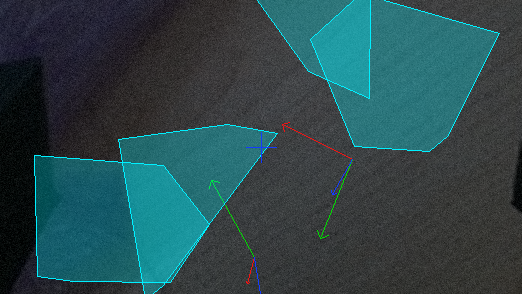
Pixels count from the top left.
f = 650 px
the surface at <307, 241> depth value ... 0.163 meters
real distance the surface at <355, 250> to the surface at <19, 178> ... 0.095 meters
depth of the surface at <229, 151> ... 0.177 meters
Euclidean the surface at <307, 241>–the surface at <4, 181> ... 0.094 meters
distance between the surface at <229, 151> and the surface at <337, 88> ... 0.035 meters
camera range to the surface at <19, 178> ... 0.087 meters
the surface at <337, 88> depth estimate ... 0.183 meters
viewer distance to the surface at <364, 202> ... 0.166 meters
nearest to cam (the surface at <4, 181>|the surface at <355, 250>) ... the surface at <4, 181>
